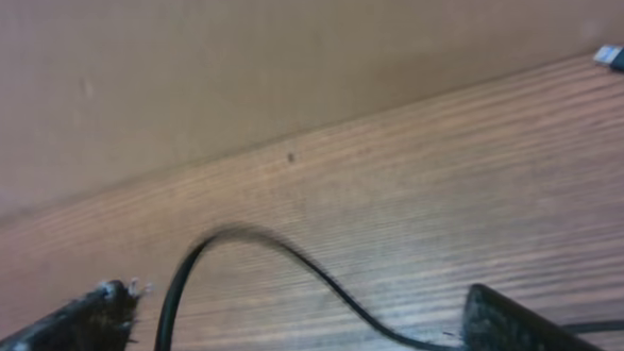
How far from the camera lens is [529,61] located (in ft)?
0.878

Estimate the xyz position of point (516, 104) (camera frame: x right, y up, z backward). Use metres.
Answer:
(0.153, 0.053, -0.260)

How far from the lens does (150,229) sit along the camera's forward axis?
12.25 inches

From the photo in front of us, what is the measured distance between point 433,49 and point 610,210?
150mm

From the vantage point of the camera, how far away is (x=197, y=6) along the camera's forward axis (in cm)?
21.2

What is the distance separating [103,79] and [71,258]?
186 millimetres

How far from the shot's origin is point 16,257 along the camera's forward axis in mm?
351

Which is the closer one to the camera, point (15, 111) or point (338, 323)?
point (338, 323)

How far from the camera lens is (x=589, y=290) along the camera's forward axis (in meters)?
0.188

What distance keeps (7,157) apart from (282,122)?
0.257 meters

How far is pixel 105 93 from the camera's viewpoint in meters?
0.260

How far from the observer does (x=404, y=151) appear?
26.9 cm

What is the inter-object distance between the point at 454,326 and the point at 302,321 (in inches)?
3.64

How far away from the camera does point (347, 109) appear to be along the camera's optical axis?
0.293 meters

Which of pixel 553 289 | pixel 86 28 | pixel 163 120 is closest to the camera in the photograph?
pixel 553 289

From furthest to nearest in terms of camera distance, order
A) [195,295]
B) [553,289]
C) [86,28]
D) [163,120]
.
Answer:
[163,120]
[195,295]
[86,28]
[553,289]

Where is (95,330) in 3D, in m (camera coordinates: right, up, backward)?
(-0.048, -0.034, -0.074)

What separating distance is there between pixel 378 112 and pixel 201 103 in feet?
0.487

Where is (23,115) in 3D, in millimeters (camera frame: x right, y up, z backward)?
(-234, 49, -270)

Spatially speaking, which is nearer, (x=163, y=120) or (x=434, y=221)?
(x=434, y=221)

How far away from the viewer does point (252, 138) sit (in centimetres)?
31.6

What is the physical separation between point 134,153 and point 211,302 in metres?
0.161
